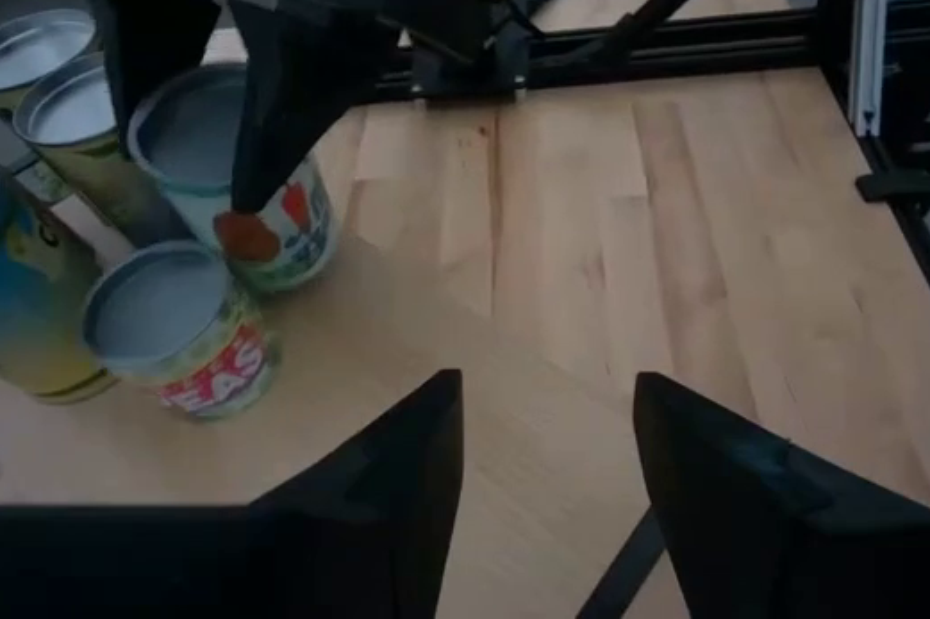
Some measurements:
camera to the red-labelled neighbour distance pls Answer: 0.228 metres
Next: overall length of the red-labelled neighbour. Answer: 0.079 metres
From this vantage point, how far off is the held can? Answer: 0.237 metres
